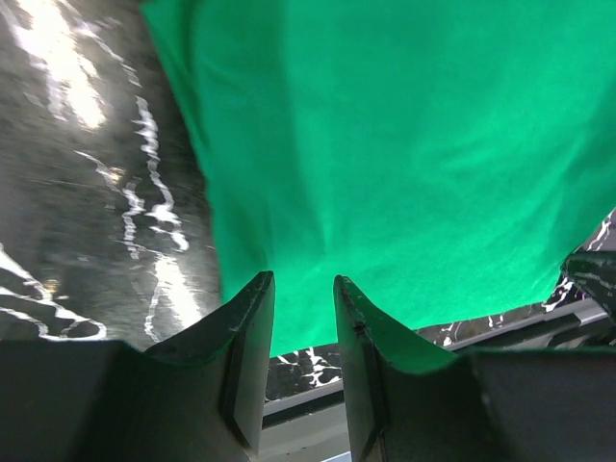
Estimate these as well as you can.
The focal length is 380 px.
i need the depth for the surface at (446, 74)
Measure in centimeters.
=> 11.5
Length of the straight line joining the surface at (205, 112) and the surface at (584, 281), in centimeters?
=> 19.5
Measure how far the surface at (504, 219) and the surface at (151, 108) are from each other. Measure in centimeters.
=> 14.7
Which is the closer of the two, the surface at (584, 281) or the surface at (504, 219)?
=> surface at (504, 219)
